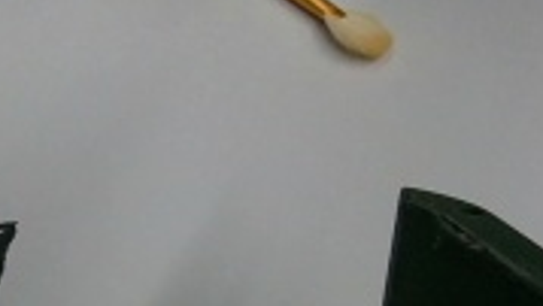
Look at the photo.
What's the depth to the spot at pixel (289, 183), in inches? 9
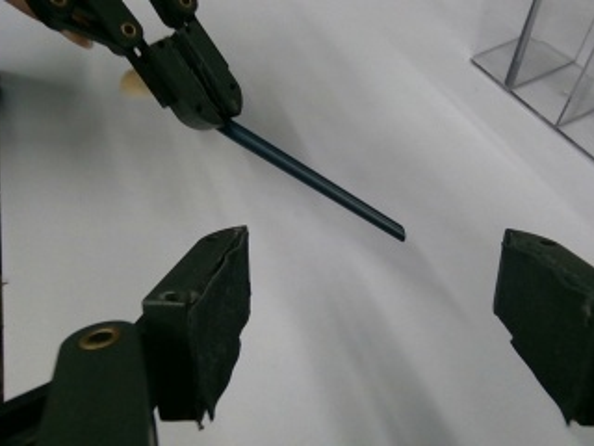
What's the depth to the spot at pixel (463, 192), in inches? 8
